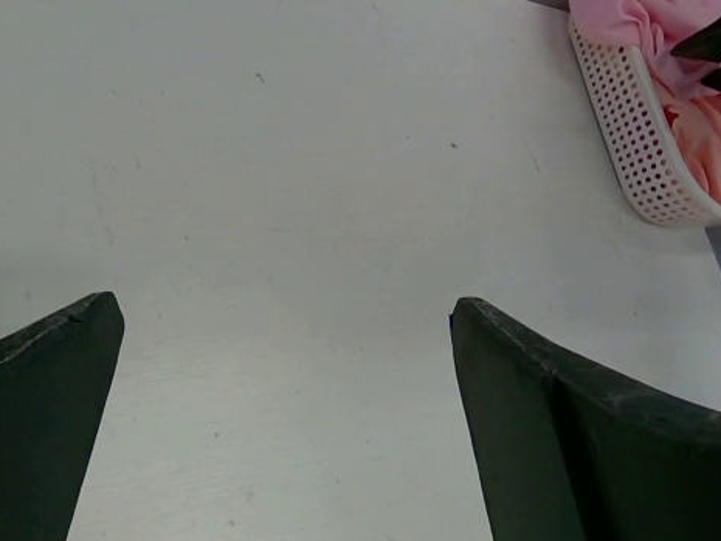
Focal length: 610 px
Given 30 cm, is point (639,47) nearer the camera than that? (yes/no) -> no
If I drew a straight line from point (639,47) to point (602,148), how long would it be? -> approximately 11.7 cm
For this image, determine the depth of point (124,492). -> approximately 36.0 cm
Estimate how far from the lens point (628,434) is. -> approximately 7.2 cm
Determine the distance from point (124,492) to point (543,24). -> approximately 69.6 cm
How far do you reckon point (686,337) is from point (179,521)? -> approximately 58.1 cm
